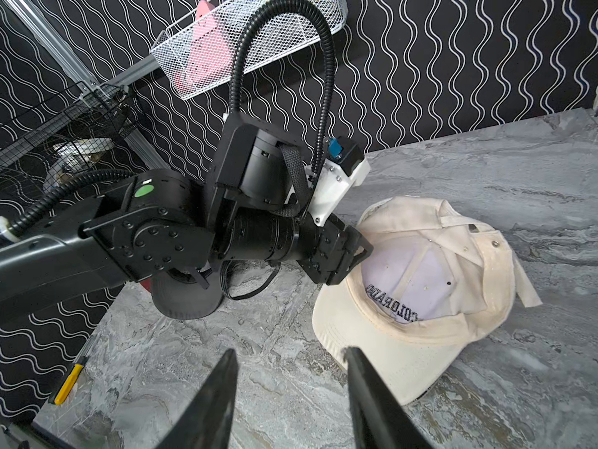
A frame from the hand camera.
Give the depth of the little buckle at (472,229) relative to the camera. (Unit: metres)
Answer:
About 0.312 m
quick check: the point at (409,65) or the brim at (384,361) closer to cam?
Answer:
The brim at (384,361)
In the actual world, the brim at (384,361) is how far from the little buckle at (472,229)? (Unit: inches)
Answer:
About 7.4 in
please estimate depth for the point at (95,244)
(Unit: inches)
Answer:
About 6.9 in
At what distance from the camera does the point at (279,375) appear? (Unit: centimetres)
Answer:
About 41.1 cm
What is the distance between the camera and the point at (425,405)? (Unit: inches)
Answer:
About 12.6 in
